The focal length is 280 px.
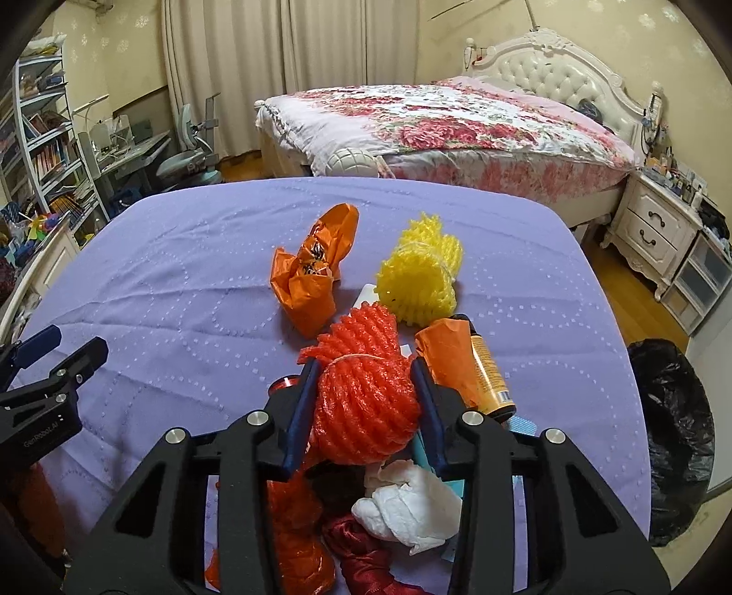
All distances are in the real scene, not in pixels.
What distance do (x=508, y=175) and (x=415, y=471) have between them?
742mm

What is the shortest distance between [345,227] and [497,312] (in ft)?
0.41

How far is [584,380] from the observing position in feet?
0.48

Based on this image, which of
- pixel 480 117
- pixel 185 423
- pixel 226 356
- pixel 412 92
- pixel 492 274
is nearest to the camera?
pixel 185 423

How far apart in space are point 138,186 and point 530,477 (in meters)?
2.92

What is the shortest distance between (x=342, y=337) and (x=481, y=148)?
2.069ft

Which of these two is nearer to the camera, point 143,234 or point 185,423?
point 185,423

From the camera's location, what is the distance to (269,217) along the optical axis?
30.0 cm

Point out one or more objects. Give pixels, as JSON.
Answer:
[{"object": "black bin bag", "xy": [677, 430]}, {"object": "red foam net", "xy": [366, 408]}]

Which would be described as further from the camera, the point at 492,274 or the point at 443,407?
the point at 492,274

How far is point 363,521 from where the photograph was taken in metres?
0.09

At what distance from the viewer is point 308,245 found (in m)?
0.20

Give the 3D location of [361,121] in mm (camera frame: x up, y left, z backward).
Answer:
(395, 12, -554)

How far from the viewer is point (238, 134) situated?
7.111ft

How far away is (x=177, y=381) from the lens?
159mm

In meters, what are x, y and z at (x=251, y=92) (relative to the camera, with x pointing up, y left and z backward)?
(1.842, 1.052, -1.915)

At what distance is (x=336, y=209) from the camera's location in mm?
199

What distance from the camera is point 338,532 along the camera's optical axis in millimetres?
89
